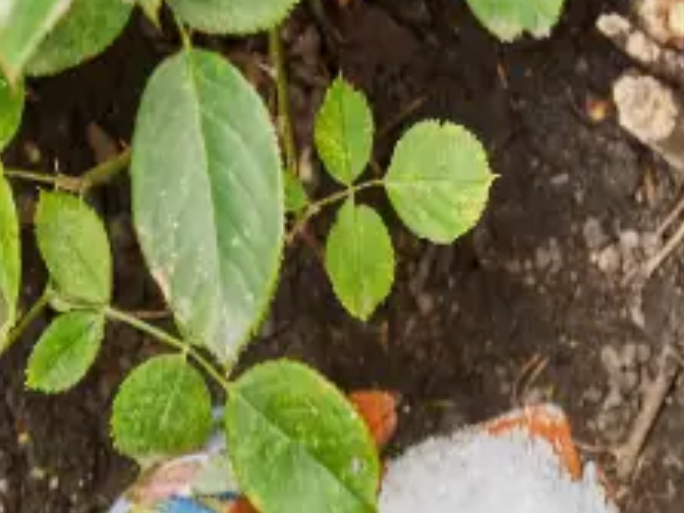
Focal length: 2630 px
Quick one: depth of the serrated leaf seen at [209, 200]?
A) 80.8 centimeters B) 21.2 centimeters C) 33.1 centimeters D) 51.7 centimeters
D) 51.7 centimeters

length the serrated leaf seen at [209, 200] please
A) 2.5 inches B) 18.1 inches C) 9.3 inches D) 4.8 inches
A) 2.5 inches

